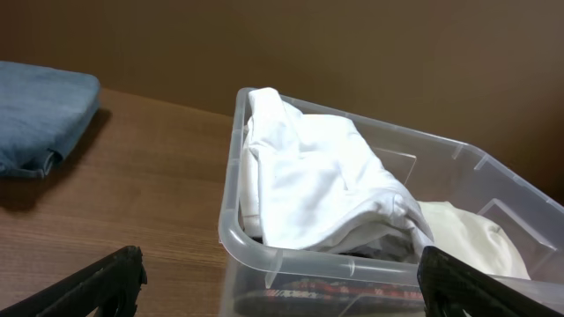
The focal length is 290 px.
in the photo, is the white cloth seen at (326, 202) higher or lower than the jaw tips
The white cloth seen at (326, 202) is higher in the photo.
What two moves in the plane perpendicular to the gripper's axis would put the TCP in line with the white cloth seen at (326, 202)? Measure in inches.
Go 1.4 in to the right and 2.2 in down.
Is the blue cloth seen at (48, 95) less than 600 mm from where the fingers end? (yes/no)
Yes.
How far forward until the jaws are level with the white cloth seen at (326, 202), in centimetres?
11.5 cm.
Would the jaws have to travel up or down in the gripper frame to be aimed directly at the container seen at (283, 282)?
In the end effector's frame, the vertical direction toward the container seen at (283, 282) is down.
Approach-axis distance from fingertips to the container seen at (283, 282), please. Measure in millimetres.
Estimated 46 mm.
